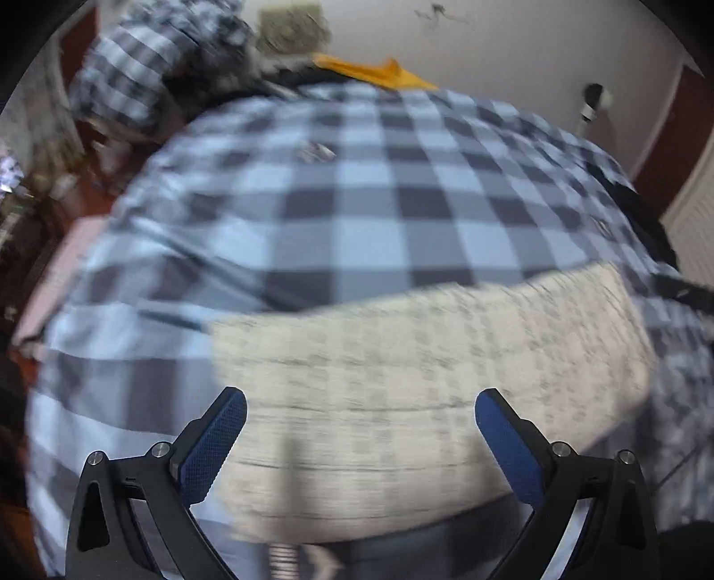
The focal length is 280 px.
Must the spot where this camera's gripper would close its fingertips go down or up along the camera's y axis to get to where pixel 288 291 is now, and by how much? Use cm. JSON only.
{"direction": "up", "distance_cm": 5.1}

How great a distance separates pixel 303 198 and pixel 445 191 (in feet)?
0.70

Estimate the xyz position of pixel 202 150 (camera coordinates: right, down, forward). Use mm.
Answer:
(-333, -327, 430)

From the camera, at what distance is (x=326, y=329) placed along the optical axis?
24.3 cm

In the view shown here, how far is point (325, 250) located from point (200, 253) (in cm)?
15.4

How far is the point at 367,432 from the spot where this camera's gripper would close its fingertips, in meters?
0.10

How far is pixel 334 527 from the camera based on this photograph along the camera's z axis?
161mm

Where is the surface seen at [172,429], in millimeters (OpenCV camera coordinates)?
(-174, 112, 188)

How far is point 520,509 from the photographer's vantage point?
0.17 m

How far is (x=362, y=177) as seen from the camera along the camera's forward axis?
388 mm

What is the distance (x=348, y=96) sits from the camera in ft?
1.88

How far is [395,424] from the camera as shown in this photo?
0.21m

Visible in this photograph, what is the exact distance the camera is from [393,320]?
0.25 meters

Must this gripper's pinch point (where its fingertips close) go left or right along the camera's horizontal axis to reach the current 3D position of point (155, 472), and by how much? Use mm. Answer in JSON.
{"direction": "left", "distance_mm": 57}

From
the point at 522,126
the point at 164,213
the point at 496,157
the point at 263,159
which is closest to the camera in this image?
the point at 164,213

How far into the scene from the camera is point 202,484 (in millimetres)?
62

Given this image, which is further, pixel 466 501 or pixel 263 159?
pixel 263 159

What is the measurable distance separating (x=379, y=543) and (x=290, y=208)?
38.4 centimetres

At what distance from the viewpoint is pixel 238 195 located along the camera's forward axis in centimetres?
35.3

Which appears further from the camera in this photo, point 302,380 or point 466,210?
point 466,210

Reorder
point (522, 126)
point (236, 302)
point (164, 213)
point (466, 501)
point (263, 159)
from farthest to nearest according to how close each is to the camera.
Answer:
1. point (522, 126)
2. point (263, 159)
3. point (164, 213)
4. point (236, 302)
5. point (466, 501)

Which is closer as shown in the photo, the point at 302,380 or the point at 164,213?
the point at 302,380

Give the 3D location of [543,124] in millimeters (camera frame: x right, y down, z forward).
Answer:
(618, -623, 625)

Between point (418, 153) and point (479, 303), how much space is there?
1.093 ft

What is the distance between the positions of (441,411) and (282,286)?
19.5 centimetres

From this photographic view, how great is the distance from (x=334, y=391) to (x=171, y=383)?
0.529ft

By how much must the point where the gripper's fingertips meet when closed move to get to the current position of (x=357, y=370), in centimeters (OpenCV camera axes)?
(-0.4, 1.8, 9.6)
